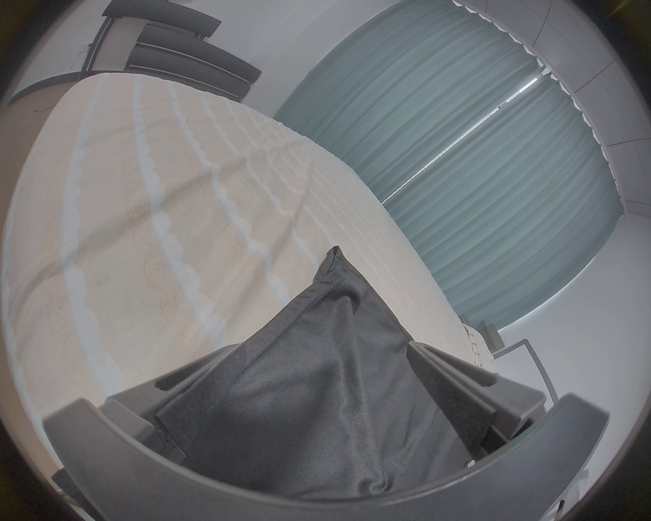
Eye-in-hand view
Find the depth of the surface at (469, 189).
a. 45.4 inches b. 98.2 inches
a.
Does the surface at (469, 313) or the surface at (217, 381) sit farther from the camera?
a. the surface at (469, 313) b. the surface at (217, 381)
a.
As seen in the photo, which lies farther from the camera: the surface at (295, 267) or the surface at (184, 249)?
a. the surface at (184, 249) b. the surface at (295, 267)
b.
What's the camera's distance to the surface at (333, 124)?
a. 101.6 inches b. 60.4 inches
b.
